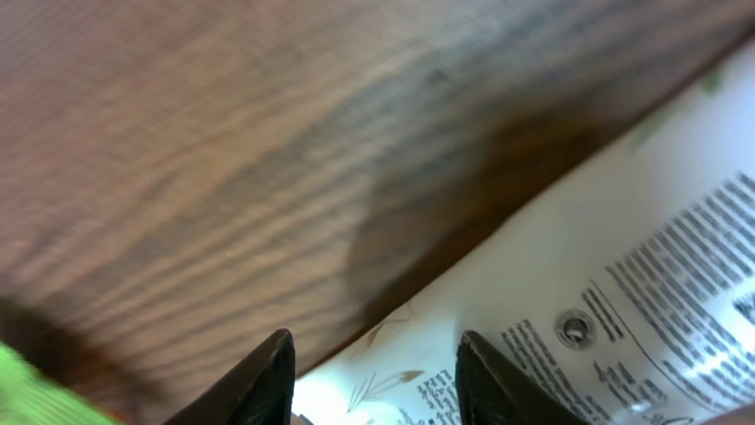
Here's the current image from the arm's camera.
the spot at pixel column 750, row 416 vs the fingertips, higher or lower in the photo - Lower.
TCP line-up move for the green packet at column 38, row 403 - 13.0 centimeters to the left; 5.8 centimeters down.
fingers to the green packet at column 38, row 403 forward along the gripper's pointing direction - 3.1 centimeters.
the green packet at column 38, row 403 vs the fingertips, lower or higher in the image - Lower.
